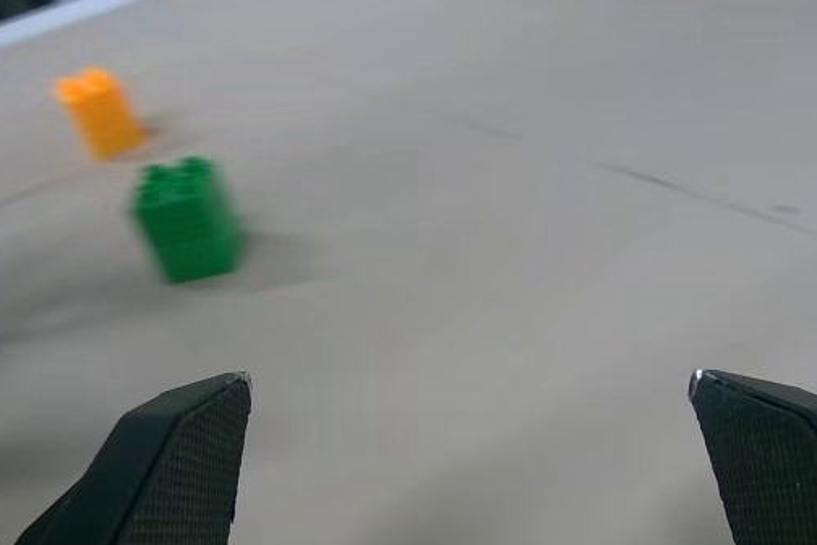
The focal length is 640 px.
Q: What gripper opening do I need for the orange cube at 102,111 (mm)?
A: 34 mm
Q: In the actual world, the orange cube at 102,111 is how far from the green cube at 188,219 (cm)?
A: 15.9 cm
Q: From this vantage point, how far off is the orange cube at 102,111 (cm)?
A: 34.8 cm
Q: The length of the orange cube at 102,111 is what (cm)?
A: 4.9 cm
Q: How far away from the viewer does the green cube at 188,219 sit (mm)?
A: 239 mm
